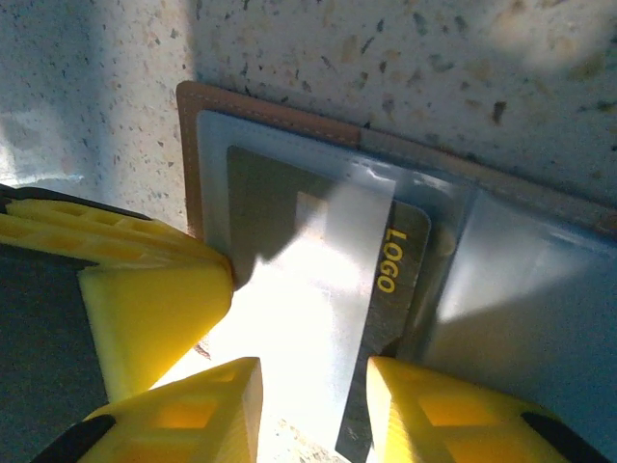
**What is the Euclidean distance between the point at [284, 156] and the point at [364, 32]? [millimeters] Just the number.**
30

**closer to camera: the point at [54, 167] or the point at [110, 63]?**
point at [110, 63]

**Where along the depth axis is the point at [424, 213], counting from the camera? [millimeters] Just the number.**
70

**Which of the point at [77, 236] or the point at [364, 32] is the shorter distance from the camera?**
point at [364, 32]

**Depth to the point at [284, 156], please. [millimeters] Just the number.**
87

